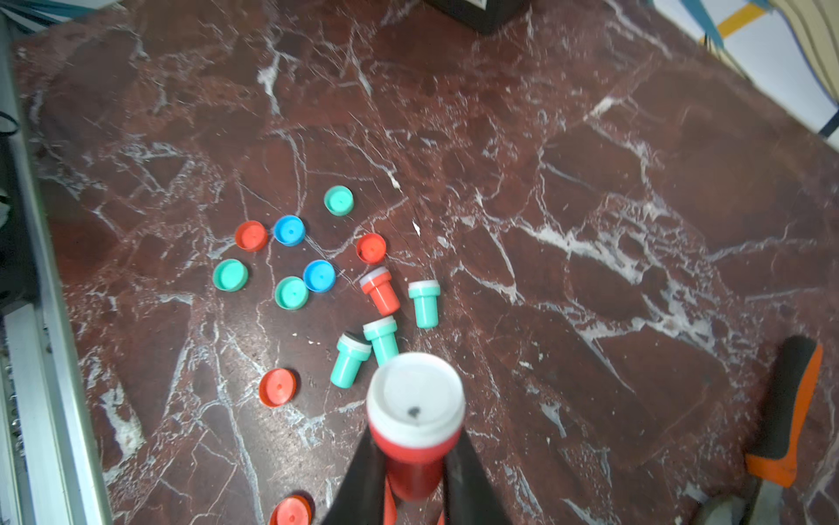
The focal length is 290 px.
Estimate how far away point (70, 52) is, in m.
0.357
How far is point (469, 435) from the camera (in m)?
0.224
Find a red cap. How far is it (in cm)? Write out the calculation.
Position in the image: (251, 234)
Opposite edges: (240, 247), (262, 225)
Apparent size = sqrt((262 - 240)**2 + (247 - 225)**2) = 31 px
Actual size ~ 2.8 cm
Distance = focal length * actual size / apparent size = 290 * 2.8 / 31 = 26.2 cm
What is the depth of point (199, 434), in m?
0.226
